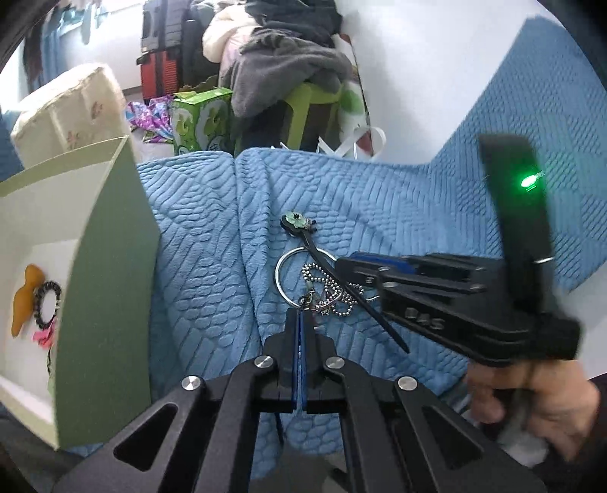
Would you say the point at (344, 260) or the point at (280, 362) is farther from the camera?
The point at (344, 260)
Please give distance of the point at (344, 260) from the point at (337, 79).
~22.2 inches
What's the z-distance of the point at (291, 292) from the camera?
~7.8 inches
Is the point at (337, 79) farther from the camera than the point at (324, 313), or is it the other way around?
The point at (337, 79)
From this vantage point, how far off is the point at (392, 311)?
~4.5 inches
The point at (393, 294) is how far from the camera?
~4.5 inches
